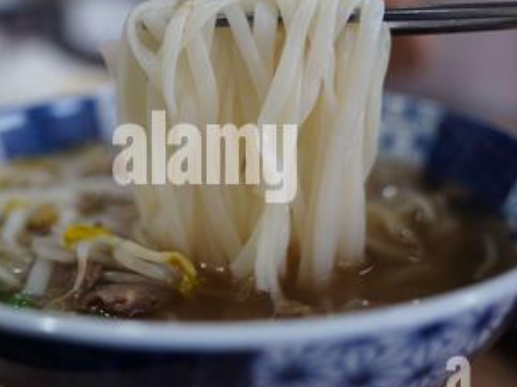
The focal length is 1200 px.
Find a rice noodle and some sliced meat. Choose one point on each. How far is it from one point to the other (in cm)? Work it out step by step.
Rice noodle: at (263, 91), depth ≈ 35.1 cm
Sliced meat: at (125, 299), depth ≈ 33.6 cm
Offset in the image plane ≈ 7.1 cm
Depth offset = 35.1 - 33.6 = 1.5 cm
Distance = √(offset in the image plane² + depth offset²) = √(7.1² + 1.5²) = 7.3 cm
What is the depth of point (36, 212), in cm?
40.8
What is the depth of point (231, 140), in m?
0.352
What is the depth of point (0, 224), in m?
0.404
